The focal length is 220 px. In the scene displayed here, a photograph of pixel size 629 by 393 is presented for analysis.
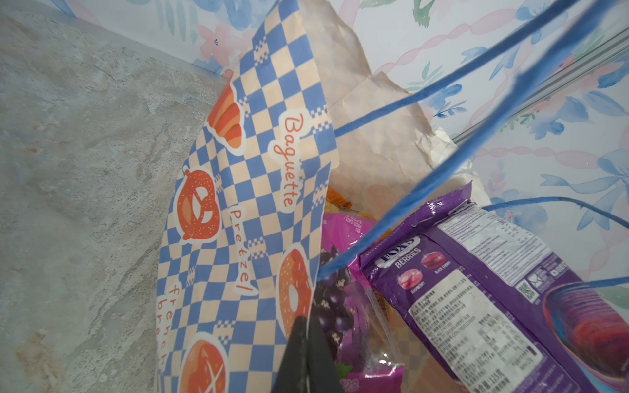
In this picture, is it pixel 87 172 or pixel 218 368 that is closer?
pixel 218 368

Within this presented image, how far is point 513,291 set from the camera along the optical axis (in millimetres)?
153

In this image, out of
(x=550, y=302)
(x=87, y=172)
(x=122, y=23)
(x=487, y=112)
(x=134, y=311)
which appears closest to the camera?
(x=550, y=302)

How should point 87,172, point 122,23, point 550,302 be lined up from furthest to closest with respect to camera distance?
point 122,23, point 87,172, point 550,302

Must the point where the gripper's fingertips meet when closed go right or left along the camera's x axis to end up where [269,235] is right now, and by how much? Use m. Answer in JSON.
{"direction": "left", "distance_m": 0.025}

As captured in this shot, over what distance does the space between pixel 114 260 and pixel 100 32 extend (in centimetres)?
34.0

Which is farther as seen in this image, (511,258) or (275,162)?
(511,258)

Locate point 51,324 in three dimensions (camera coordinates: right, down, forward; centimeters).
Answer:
(-23.9, 10.6, 20.3)

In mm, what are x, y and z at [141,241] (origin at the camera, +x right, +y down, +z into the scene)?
(-201, 45, 263)

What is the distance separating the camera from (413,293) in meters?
0.160

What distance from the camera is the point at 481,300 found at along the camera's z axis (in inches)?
5.91

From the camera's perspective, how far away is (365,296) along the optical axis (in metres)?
0.163

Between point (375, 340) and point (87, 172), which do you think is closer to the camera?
point (375, 340)

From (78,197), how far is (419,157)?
0.375 m

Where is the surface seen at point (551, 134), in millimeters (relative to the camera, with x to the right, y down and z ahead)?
(682, -176, 619)

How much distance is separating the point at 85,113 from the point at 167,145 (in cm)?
9.4

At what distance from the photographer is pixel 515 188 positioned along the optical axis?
2.210 ft

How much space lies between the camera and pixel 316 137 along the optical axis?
0.127 meters

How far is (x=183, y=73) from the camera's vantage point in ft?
1.262

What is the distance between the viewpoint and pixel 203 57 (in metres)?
0.417

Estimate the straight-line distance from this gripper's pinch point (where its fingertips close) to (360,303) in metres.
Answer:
0.075

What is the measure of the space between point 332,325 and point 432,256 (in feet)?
0.310

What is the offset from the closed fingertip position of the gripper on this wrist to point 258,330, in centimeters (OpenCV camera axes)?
(-2.8, 1.8, 3.1)

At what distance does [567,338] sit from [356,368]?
0.135 m

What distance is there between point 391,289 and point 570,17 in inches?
28.69

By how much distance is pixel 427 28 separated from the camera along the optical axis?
44.7cm

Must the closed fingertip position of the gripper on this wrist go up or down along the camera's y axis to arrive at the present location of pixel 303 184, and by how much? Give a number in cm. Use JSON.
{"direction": "up", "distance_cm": 6.0}
